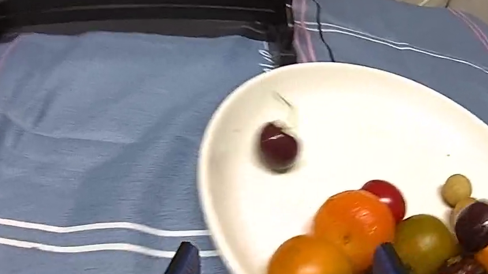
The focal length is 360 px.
If someone looked at this image through the back of the sheet, on which side of the dark cherry located at [278, 146] would they see the yellow-green fruit located at [425, 244], right or left?
left
Counting the yellow-green fruit located at [425, 244] and the dark cherry located at [278, 146], how many lie further left in the image than the dark cherry located at [278, 146]: one or none?
none
